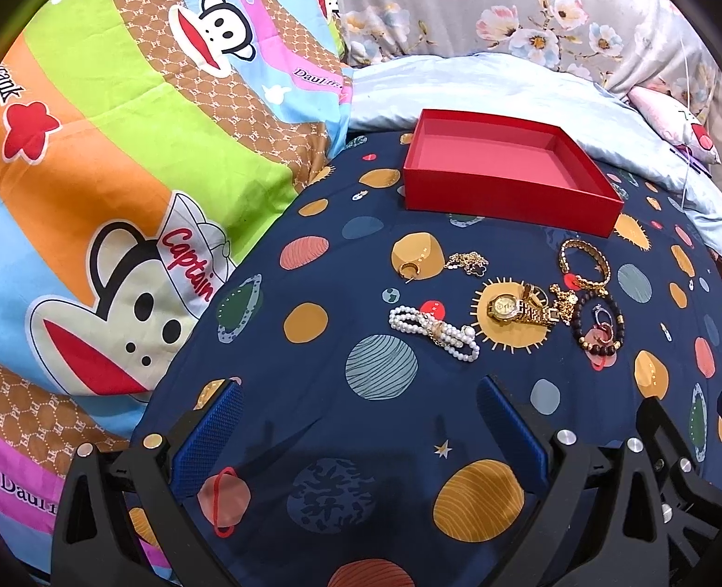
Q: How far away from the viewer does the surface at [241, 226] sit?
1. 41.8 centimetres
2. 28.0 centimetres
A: 2
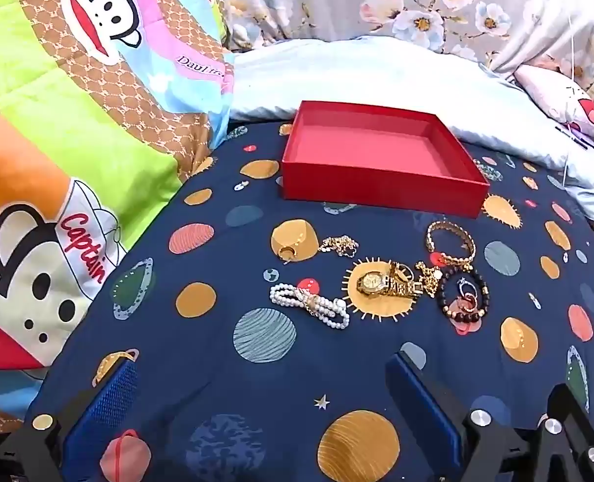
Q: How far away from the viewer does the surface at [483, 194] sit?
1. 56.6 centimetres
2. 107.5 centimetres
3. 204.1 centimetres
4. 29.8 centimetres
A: 4
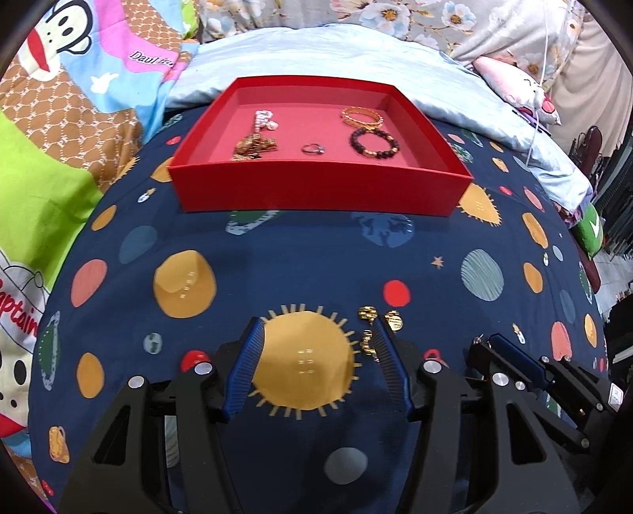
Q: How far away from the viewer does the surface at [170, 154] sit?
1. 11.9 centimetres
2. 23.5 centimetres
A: 2
